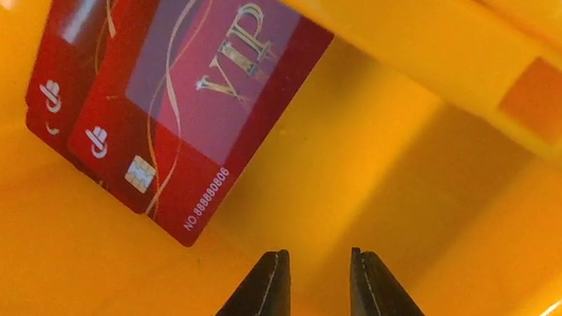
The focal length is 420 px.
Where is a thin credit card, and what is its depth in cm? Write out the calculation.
Position in the image: (194, 86)
Edge pixels: (116, 44), (261, 141)
Size in pixels = √((261 - 116)² + (141 - 44)²) = 174 px
True size ≈ 5.2 cm
Distance = focal length · true size / size in pixels = 420 · 5.2 / 174 = 12.6 cm
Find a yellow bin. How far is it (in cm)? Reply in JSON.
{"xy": [513, 260], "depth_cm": 11.0}
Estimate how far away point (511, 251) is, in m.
0.11
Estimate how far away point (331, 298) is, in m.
0.15
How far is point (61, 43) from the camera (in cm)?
12.8
